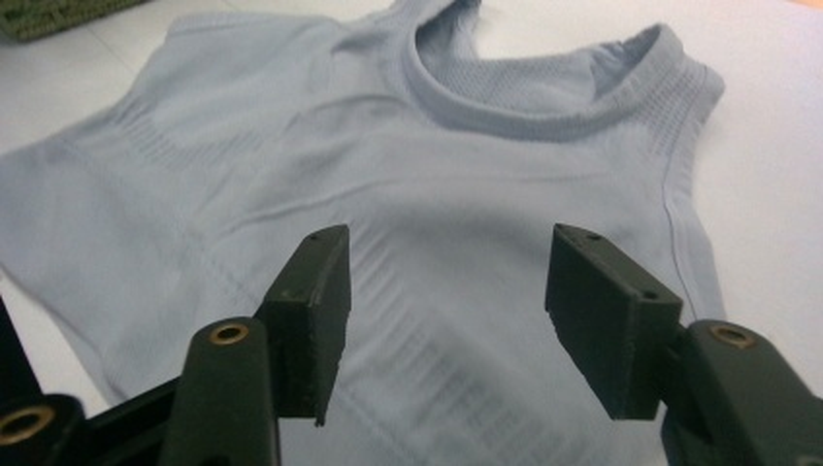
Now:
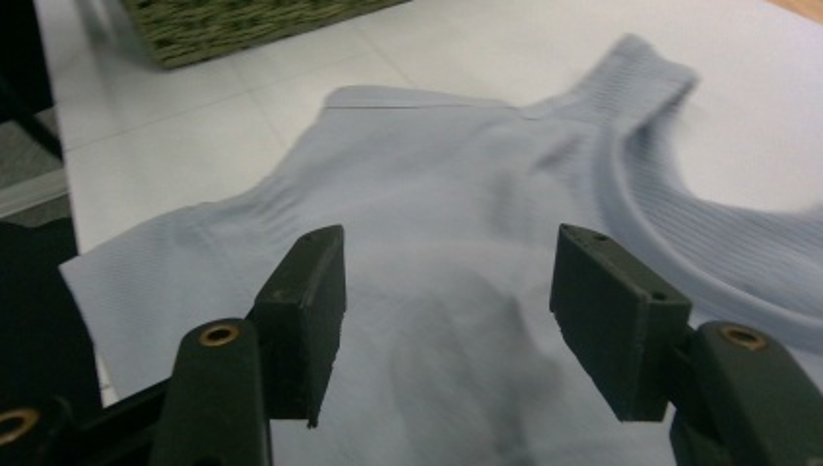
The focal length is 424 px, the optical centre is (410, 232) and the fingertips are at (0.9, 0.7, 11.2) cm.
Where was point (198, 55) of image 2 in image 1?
[54, 25]
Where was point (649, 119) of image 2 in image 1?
[442, 12]
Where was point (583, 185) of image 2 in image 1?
[392, 68]
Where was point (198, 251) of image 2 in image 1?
[68, 164]
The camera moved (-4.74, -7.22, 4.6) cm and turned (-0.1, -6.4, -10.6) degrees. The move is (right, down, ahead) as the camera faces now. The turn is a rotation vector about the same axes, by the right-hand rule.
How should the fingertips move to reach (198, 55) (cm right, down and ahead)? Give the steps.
Same point in image 1: (54, 25)
Lens distortion: small
Without the rotation = (54, 25) rotated by (0.1, 6.4, 10.6) degrees = (167, -13)
Parallax in y = -13 − 55 = -68 px
Pixels from centre = -13 − 232 = -245 px
Depth = (focal length × move down − pixels from centre × move ahead) ÷ parallax = (424 × (-7.22) − (-245) × 4.6) ÷ (-68) = (-3061.28 − (-1127)) ÷ (-68) = -1934.28 ÷ (-68) = 28.4 cm
Right of the camera ≈ -14.3 cm
Down from the camera ≈ -12.0 cm
Offset = (right, down, depth) − fingertips = (-14.3, -12.0, 28.4) − (0.9, 0.7, 11.2) = (-15.2, -12.7, 17.2) cm
Is that point where the fingertips would close? no
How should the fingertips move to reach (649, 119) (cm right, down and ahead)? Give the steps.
Same point in image 1: (442, 12)
Lens distortion: small
Without the rotation = (442, 12) rotated by (0.1, 6.4, 10.6) degrees = (531, 21)
Parallax in x = 531 − 649 = -118 px
Pixels from centre = 531 − 410 = 121 px
Depth = (focal length × move right − pixels from centre × move ahead) ÷ parallax = (424 × (-4.74) − 121 × 4.6) ÷ (-118) = (-2009.76 − 556.6) ÷ (-118) = -2566.36 ÷ (-118) = 21.7 cm
Right of the camera = (x − centre x) × depth ÷ focal length = (649 − 410) × 21.7 ÷ 424 = 12.2 cm
Down from the camera = (y − centre y) × depth ÷ focal length = (119 − 232) × 21.7 ÷ 424 = -5.8 cm
Offset = (right, down, depth) − fingertips = (12.2, -5.8, 21.7) − (0.9, 0.7, 11.2) = (11.3, -6.5, 10.5) cm
Is that point where the fingertips would close? no
